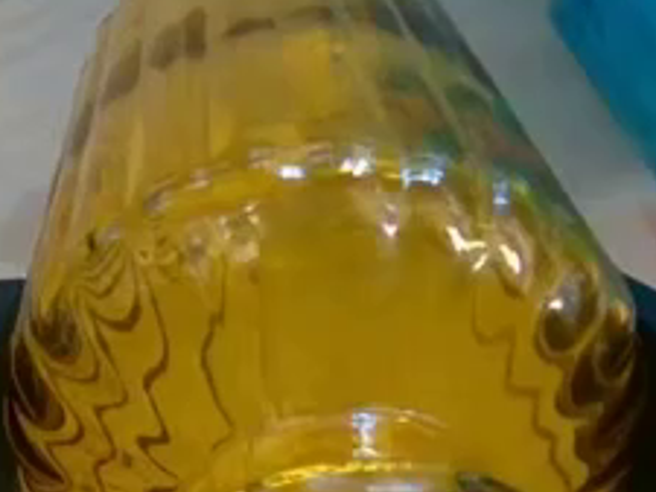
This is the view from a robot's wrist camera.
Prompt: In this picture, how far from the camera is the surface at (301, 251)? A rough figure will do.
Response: around 73 millimetres

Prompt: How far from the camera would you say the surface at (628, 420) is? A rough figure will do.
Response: around 88 millimetres

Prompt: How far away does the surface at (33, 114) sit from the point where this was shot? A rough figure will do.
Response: around 233 millimetres

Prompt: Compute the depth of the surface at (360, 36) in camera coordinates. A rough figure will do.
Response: around 97 millimetres

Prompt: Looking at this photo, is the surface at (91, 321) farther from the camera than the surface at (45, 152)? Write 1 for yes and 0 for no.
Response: 0

